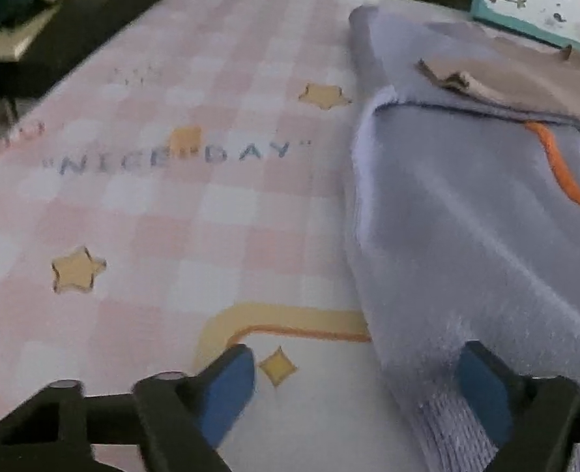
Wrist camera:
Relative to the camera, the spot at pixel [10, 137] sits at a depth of 26.9 centimeters.
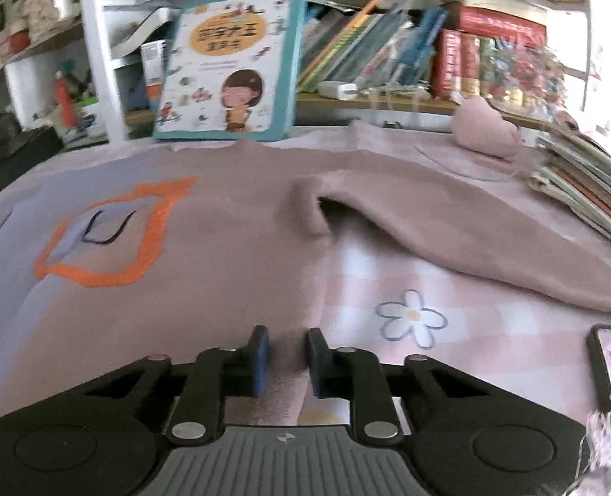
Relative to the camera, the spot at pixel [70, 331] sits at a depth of 14.4 centimeters.
